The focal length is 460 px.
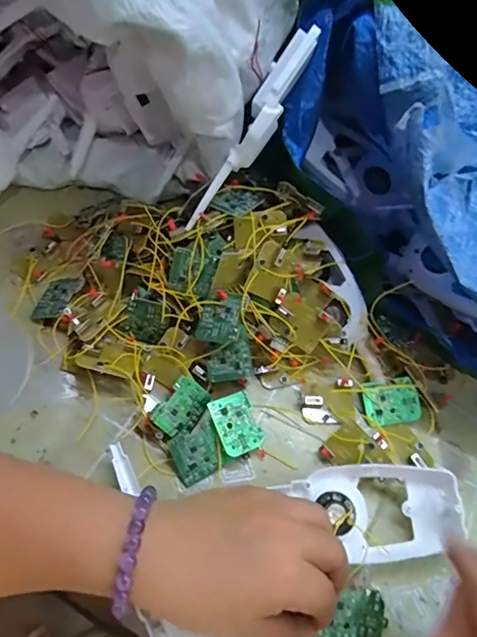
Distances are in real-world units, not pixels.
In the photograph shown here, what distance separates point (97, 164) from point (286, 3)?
8.33 inches

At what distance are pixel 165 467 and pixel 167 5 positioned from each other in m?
0.290

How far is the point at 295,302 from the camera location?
14.30 inches

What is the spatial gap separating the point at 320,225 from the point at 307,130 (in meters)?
0.079

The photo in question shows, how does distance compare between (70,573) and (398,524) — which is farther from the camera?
(398,524)

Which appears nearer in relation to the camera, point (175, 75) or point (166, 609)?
point (166, 609)

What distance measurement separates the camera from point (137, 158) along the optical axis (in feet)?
1.453

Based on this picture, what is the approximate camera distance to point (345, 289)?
0.375 m

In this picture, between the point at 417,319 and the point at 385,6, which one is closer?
the point at 385,6

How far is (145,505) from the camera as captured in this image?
0.244 m

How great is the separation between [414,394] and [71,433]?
260 millimetres

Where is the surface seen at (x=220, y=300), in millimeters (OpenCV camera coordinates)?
(-14, -14, 353)

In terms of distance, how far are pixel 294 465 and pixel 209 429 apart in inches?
2.67

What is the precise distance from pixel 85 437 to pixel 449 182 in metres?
0.327

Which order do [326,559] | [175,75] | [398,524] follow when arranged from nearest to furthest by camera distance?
[326,559], [175,75], [398,524]

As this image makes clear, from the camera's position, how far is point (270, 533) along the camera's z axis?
0.236 m

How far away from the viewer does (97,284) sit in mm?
386

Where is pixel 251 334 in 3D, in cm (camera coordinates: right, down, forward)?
(1.0, 1.2, 35.1)

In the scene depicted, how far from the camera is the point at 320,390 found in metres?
0.365

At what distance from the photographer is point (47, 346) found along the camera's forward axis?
0.365 m

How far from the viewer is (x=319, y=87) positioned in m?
0.346

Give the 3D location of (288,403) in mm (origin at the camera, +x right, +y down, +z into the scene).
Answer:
(40, 68, 362)

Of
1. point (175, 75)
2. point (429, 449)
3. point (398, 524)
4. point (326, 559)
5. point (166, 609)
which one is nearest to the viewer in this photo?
point (166, 609)
